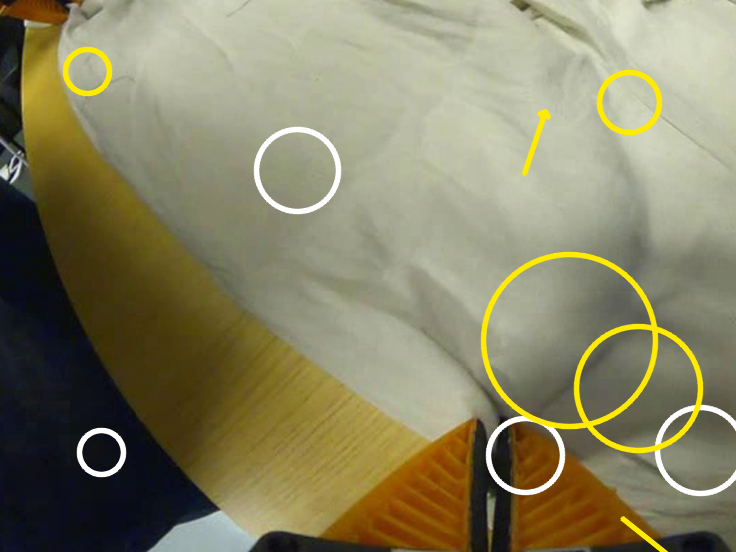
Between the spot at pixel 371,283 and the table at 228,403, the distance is 8.9 cm.
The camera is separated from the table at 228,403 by 18.4 cm.
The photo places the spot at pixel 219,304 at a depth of 19.3 cm.
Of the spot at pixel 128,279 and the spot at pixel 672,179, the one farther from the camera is the spot at pixel 128,279.
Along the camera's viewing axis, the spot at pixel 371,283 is 17.5 cm out.
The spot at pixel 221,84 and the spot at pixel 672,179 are 23.6 cm apart.
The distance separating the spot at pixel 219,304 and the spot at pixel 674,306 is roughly 19.3 cm.
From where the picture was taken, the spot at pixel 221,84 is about 21.7 cm away.
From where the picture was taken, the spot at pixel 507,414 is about 15.1 cm away.
